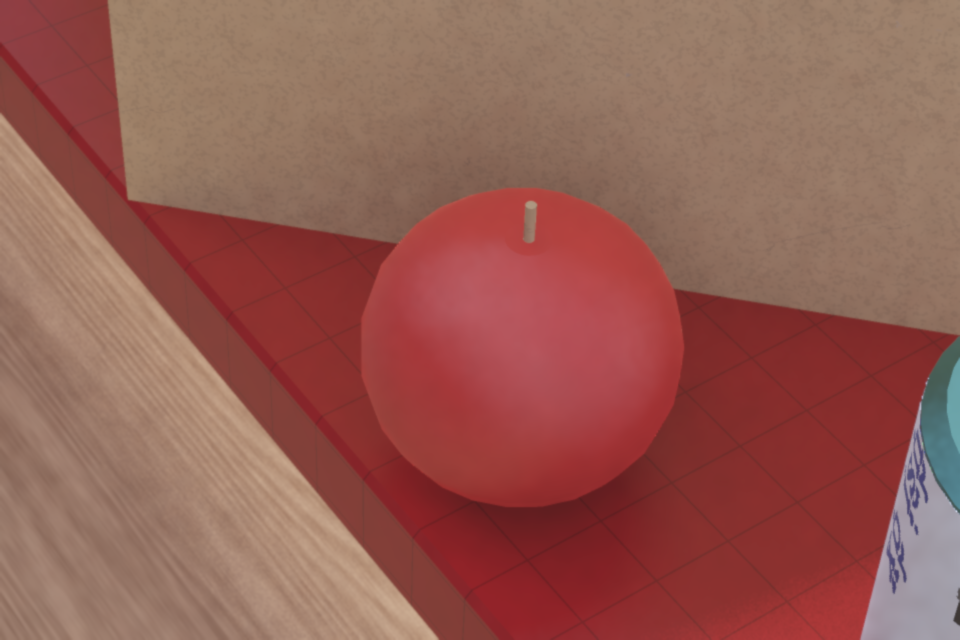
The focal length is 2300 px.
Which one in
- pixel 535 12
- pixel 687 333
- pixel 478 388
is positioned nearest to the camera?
pixel 478 388

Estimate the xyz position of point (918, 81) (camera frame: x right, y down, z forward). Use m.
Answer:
(0.102, -0.055, 0.534)

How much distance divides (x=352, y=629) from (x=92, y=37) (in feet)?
2.64

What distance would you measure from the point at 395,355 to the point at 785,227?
0.391ft

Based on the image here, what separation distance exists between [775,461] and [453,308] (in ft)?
0.33

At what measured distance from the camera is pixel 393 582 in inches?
22.03

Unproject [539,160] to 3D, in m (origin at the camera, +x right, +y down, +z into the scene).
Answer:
(0.015, -0.040, 0.574)

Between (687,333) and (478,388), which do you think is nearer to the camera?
(478,388)

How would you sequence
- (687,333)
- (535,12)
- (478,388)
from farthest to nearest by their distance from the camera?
(687,333)
(535,12)
(478,388)

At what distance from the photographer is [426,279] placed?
506 mm

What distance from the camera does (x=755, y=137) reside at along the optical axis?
55.5cm

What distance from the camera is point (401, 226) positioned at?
59.9cm

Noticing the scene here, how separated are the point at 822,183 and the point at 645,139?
4.4cm

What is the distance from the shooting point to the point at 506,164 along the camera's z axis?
0.58 meters

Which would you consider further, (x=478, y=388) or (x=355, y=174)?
(x=355, y=174)

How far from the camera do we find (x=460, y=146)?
0.58 m

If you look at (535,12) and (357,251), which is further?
(357,251)

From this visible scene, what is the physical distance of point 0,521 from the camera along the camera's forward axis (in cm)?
146.7

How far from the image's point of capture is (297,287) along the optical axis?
0.59 m

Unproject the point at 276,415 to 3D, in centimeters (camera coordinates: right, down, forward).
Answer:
(-5.1, 2.4, 58.2)

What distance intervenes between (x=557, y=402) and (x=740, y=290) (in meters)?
0.11

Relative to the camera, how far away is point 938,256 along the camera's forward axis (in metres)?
0.57

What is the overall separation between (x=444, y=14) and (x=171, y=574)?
943mm
